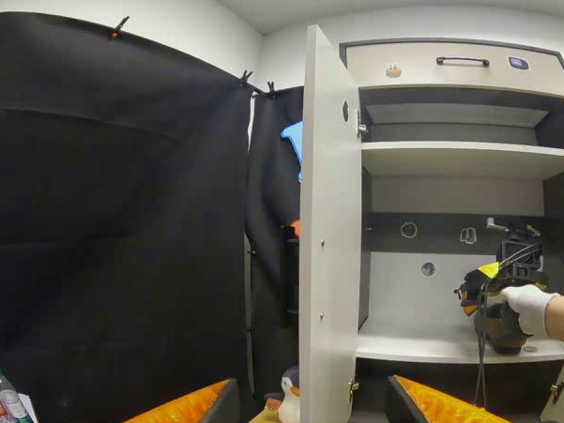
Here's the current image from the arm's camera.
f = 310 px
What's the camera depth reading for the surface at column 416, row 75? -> about 527 millimeters
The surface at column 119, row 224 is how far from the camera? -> about 789 millimeters
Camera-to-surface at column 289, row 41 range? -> about 1744 millimeters
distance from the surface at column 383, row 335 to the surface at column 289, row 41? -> about 2012 millimeters
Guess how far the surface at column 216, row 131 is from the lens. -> about 1107 millimeters
